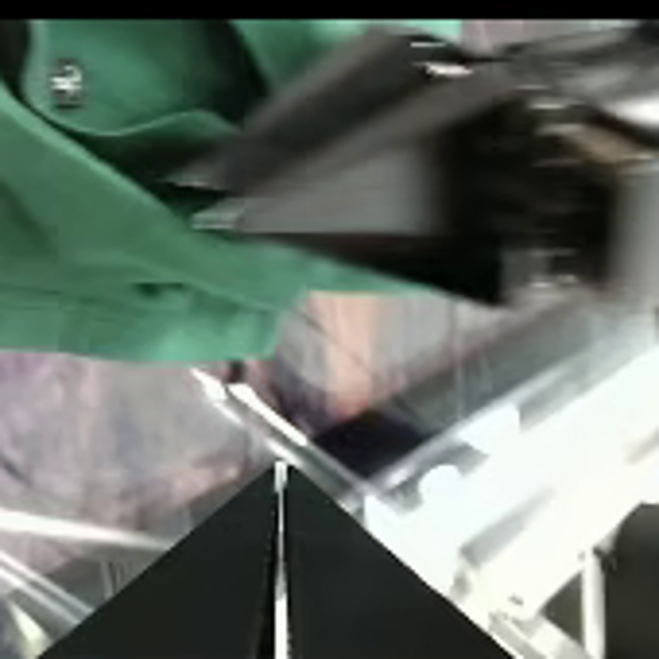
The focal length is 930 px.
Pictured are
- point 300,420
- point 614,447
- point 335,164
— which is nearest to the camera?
point 335,164

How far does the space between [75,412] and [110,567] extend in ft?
0.256

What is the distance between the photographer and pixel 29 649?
1.313 ft

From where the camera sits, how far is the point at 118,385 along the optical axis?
0.424 metres

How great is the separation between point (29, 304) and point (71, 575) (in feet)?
0.473

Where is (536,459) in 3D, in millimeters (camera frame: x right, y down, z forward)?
(144, 90, 653)

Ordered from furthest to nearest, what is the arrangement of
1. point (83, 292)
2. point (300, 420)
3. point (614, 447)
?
point (614, 447) → point (300, 420) → point (83, 292)

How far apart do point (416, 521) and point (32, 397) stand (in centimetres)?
26.5

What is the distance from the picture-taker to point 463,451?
60.6cm

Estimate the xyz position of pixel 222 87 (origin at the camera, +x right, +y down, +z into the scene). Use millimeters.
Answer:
(-43, -97, 374)

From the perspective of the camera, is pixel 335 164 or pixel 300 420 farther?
pixel 300 420

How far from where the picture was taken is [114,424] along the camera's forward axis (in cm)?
42.5

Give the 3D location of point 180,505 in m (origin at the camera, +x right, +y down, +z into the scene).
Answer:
(-0.074, 0.088, 0.456)

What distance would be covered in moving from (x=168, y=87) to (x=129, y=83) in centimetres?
1.7

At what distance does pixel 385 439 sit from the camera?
1.828ft

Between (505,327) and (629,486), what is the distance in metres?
0.217

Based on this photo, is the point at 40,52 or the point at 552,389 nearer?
the point at 40,52

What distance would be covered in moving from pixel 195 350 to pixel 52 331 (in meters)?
0.070

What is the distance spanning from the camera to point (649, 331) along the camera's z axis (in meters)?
0.775

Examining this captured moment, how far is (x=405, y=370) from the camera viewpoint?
56.5 centimetres

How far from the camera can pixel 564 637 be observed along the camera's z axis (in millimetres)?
595

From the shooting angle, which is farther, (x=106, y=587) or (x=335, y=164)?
(x=106, y=587)

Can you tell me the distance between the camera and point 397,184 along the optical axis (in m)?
0.240
